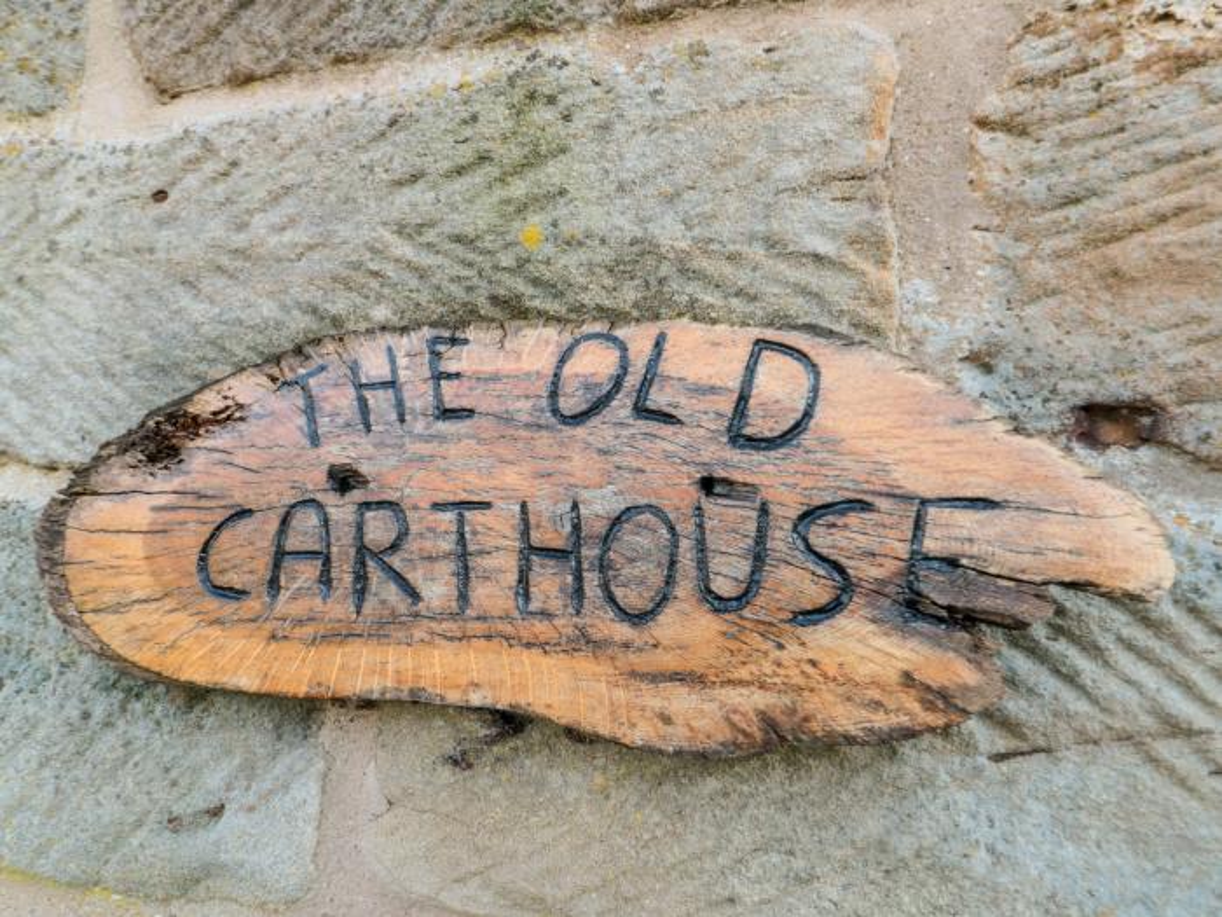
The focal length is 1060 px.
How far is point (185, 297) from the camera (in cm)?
63.2
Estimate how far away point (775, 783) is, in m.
0.538
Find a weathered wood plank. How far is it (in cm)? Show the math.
Pixel: (590, 533)
Edges: (49, 524), (1158, 542)
Size in pixels = sqrt((1158 - 49)^2 + (542 - 524)^2) = 1109 px
True size: about 54.0 cm
Depth = focal length * true size / size in pixels = 1060 * 54.0 / 1109 = 51.6 cm
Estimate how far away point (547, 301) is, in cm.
57.6
